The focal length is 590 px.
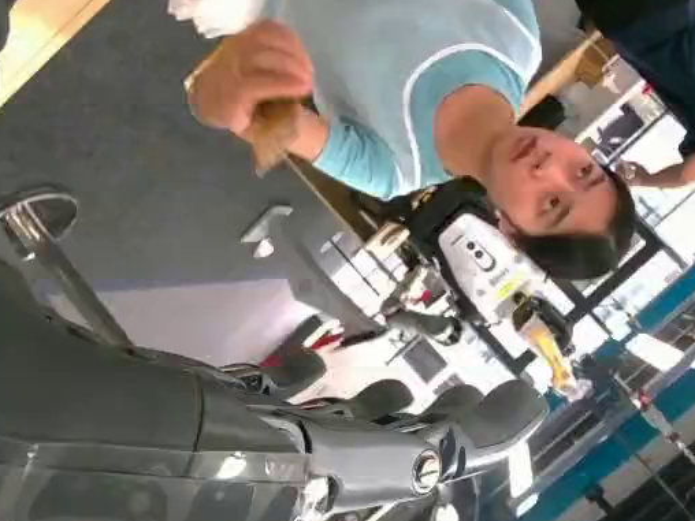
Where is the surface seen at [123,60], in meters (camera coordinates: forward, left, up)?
(1.837, 0.682, 0.614)

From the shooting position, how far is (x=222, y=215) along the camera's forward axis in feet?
10.677

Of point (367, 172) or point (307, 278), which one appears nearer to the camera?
point (367, 172)

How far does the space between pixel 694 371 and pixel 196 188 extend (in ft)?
11.577

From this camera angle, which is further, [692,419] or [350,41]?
[692,419]

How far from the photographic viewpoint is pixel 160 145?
232.9 centimetres

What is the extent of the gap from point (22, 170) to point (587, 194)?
178.8 cm

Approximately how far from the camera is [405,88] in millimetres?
836

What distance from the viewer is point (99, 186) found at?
2268 mm

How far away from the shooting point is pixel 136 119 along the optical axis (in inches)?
82.88

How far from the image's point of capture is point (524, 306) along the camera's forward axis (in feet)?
6.935

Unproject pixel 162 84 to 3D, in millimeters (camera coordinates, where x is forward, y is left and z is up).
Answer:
(2054, 633, 607)

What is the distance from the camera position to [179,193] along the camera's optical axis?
8.946 feet

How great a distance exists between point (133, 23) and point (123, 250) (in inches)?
51.35

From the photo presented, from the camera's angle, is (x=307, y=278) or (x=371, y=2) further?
(x=307, y=278)

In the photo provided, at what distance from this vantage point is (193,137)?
2.442m

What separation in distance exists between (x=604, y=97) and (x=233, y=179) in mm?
1853

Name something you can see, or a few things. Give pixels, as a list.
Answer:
- card [266,127]
